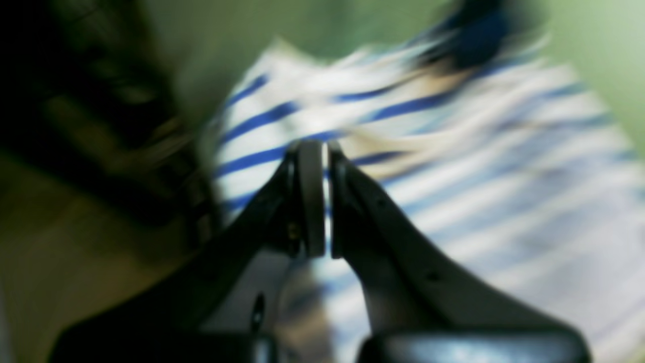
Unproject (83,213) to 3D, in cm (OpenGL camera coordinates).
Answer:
(-85.8, -11.1, -98.0)

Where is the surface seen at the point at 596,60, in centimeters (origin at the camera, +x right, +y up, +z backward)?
(18.6, 8.2, -18.4)

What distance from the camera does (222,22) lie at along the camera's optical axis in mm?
220

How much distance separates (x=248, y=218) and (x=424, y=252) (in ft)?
0.154

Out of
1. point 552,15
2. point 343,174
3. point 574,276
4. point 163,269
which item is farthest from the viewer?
point 163,269

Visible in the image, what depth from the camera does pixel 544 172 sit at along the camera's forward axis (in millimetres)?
167

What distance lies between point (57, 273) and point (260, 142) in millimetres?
1189

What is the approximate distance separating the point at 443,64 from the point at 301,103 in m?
0.104

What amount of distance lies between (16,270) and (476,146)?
55.92 inches

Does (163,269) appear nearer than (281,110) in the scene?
No

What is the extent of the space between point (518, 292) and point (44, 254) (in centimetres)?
135.7

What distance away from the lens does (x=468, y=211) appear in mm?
165

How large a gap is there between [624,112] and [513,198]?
97 mm

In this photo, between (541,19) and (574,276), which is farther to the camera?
(541,19)

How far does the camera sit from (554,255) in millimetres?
155

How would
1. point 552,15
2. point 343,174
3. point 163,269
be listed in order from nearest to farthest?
point 343,174
point 552,15
point 163,269

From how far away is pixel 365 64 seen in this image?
0.199 metres

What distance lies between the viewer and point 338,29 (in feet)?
0.683

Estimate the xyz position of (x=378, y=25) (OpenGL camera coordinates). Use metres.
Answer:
(0.041, 0.117, -0.207)

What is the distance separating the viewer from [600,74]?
0.181m

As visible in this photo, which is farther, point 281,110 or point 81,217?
point 81,217

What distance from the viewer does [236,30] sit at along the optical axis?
0.216 meters

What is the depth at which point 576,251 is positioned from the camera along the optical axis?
0.155 meters
